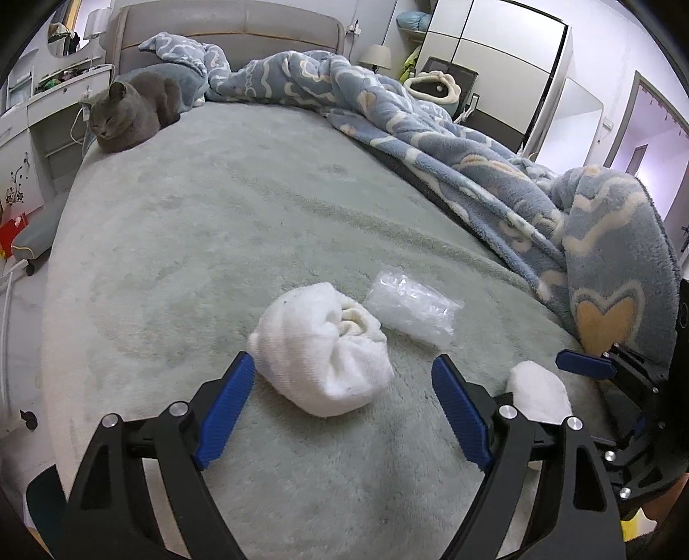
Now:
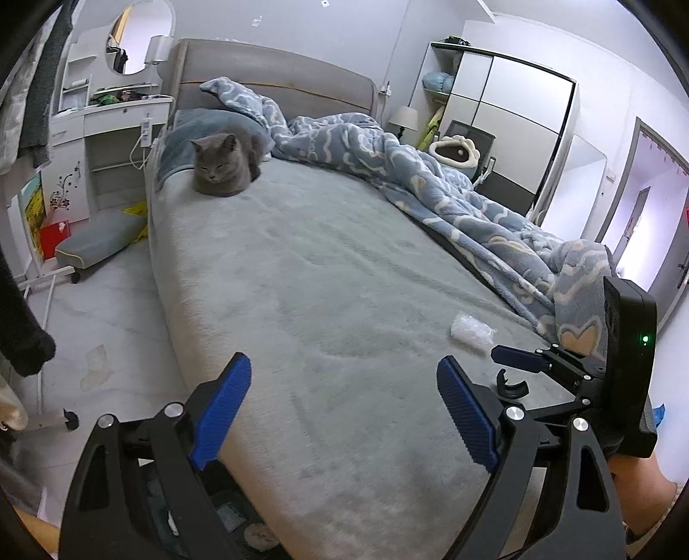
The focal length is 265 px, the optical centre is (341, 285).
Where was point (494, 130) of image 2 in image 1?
[477, 67]
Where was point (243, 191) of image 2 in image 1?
[145, 141]
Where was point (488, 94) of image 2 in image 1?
[470, 31]
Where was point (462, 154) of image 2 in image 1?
[441, 90]
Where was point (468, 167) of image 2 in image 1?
[448, 103]
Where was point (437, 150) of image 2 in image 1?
[413, 86]
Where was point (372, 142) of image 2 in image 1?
[318, 67]
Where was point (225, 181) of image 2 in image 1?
[121, 133]
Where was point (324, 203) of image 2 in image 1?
[236, 134]
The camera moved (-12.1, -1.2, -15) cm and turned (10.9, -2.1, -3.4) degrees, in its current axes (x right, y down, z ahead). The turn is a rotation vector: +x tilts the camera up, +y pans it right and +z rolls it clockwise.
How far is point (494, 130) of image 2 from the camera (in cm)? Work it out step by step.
Match in image 1: (477, 67)
Lens distortion: too large to triangulate
Estimated depth ≈ 166.4 cm
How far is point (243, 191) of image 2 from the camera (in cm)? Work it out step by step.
Match in image 1: (145, 141)
Lens distortion: too large to triangulate
Estimated depth ≈ 55.3 cm
